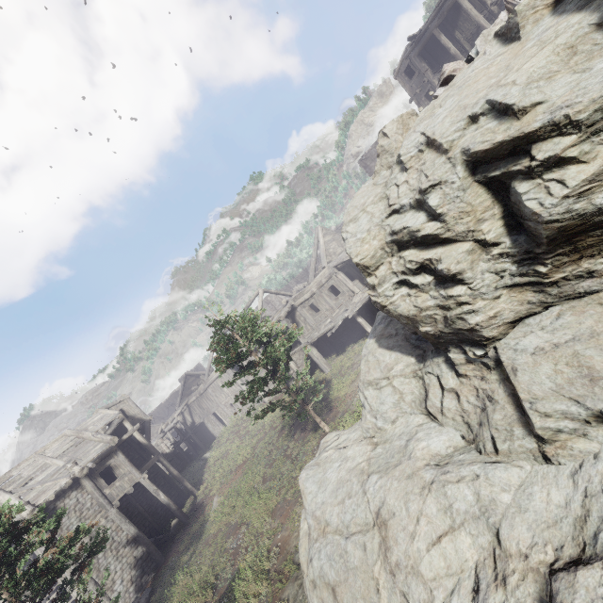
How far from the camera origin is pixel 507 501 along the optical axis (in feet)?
14.0

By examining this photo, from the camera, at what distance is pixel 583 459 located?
3.90 meters

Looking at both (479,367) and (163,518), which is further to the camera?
(163,518)

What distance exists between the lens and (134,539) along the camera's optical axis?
17.8 m

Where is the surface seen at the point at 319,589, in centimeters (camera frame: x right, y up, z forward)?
(39, -618, 648)

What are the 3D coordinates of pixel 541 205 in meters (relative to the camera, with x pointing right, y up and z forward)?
(3.01, 1.20, 3.79)

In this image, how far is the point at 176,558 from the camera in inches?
659

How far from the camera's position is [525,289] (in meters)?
4.74

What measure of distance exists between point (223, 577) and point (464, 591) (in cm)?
1110

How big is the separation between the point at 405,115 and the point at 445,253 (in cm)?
383

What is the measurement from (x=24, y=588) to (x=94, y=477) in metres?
9.63

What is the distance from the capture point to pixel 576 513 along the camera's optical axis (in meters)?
3.60

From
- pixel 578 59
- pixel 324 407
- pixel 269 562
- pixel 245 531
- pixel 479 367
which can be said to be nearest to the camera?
pixel 578 59

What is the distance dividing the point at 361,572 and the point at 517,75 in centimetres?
843

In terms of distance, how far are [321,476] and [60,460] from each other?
2010cm

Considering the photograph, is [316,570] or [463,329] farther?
[316,570]

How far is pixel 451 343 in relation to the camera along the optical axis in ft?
20.1

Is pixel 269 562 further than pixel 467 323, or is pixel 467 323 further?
pixel 269 562

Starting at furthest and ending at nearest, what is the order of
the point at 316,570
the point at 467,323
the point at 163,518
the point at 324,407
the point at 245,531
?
the point at 163,518
the point at 324,407
the point at 245,531
the point at 316,570
the point at 467,323

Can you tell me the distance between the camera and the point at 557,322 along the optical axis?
4551 millimetres

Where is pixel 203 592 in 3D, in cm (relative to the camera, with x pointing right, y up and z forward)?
(-351, -1047, 1086)

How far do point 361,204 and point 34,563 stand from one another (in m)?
16.2

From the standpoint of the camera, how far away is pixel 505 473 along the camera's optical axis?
447 centimetres
